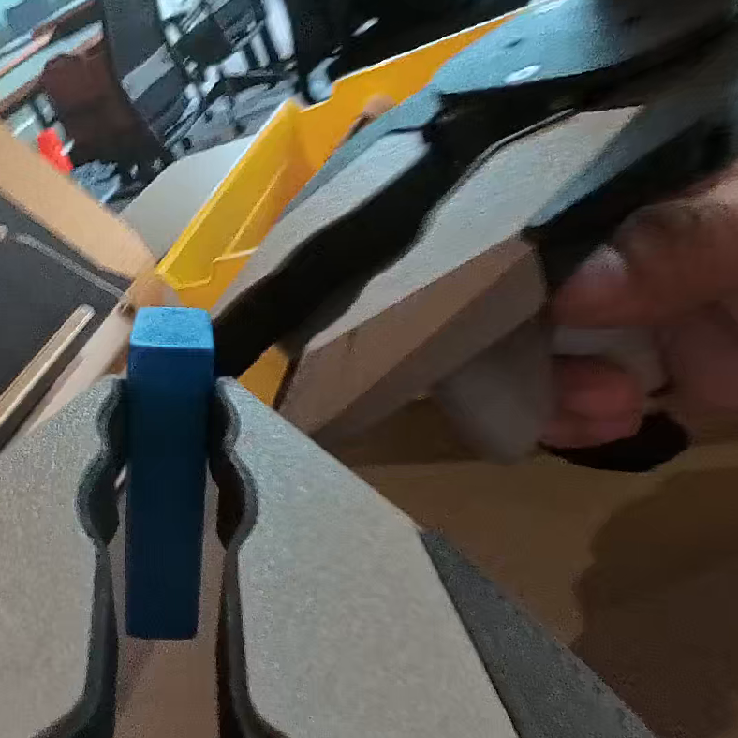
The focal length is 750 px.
Tell me the distance from the viewpoint to point (x=391, y=718). A rough figure will do.
=> The camera is 71 mm from point (x=391, y=718).
How far into the scene is point (x=9, y=318), counting from the camera? A rough figure will do.
=> The camera is 326 mm from point (x=9, y=318).
Tell me which of point (x=637, y=465) and the blue block near (x=168, y=474) sits nearer to the lens.
=> That's the blue block near (x=168, y=474).
